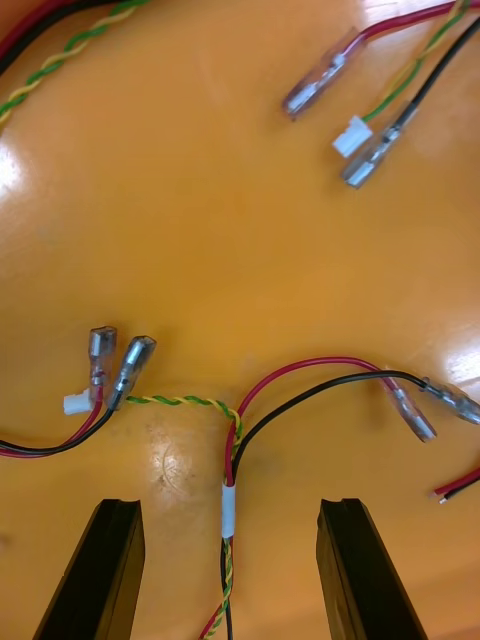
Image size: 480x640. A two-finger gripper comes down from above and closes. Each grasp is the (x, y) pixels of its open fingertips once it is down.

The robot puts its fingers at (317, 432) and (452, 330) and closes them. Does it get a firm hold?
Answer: No

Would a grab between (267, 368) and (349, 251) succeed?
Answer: No

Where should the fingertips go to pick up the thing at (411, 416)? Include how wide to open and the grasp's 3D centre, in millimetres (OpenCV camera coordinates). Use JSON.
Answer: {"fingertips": [[372, 436], [458, 376]], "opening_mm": 33, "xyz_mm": [59, 28, 126]}

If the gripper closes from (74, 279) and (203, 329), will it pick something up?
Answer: No

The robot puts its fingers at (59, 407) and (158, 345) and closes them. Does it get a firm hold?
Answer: No

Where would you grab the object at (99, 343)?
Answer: [[46, 352], [165, 400]]

